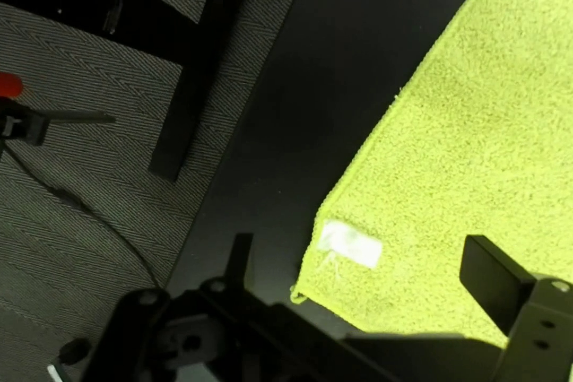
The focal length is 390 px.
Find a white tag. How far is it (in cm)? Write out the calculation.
Pixel: (350, 244)
Edge pixels: (321, 231), (380, 254)
Apparent size = √((380 - 321)² + (254 - 231)²) = 63 px
True size ≈ 3.8 cm
Distance = focal length · true size / apparent size = 390 · 3.8 / 63 = 23.5 cm
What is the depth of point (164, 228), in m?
1.066
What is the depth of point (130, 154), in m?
1.030
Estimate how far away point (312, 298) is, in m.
0.245
